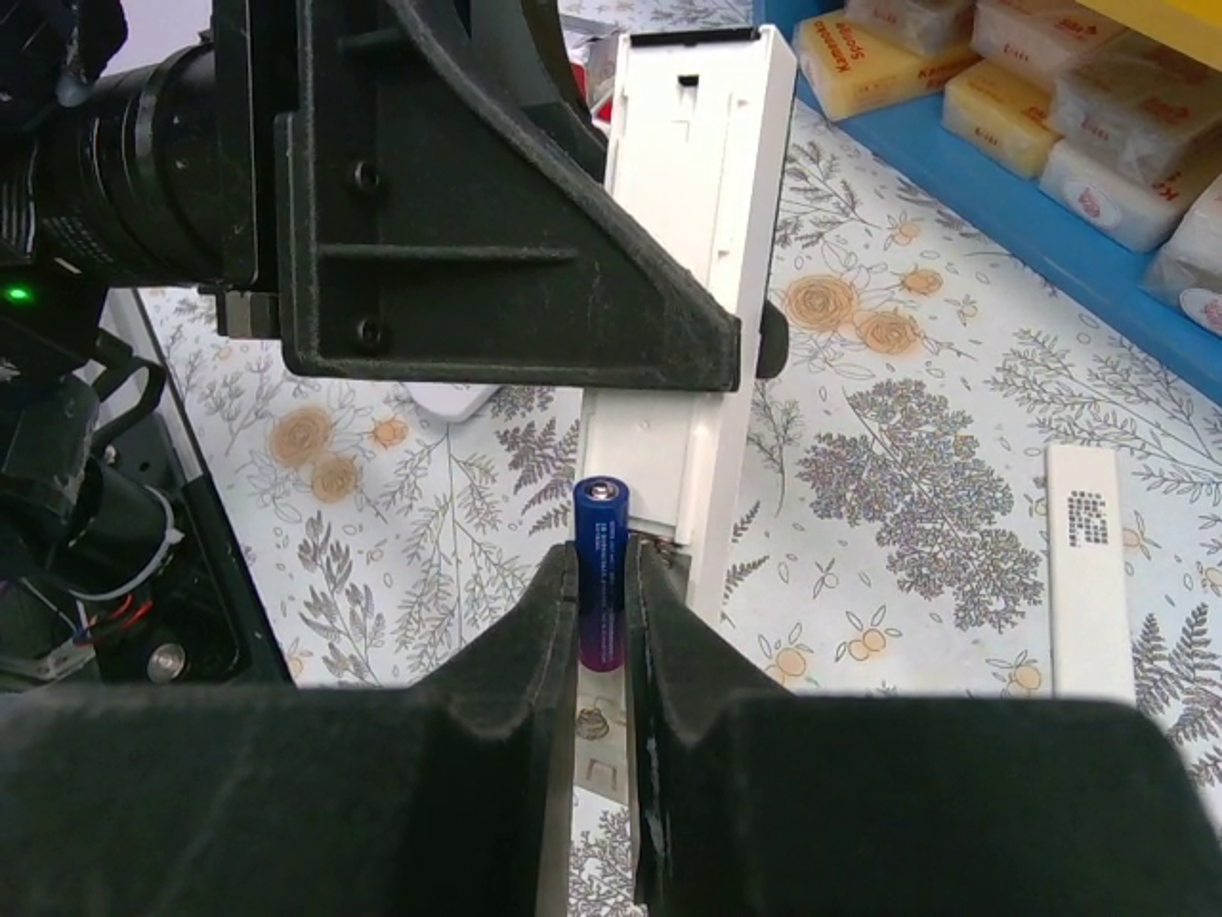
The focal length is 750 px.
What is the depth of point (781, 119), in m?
0.133
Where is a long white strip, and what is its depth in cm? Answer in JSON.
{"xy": [701, 106], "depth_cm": 12.9}
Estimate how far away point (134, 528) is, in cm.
37.4
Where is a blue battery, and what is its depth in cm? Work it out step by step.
Position in the image: (600, 497)
Endpoints: (602, 478), (602, 671)
Size in pixels = 671 - 478 = 193 px
Physical size ≈ 3.7 cm
Distance from the camera = focal length * physical size / size in pixels = 750 * 3.7 / 193 = 14.4 cm
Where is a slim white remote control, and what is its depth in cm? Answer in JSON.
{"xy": [1093, 644], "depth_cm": 30.2}
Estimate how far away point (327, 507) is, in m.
0.405
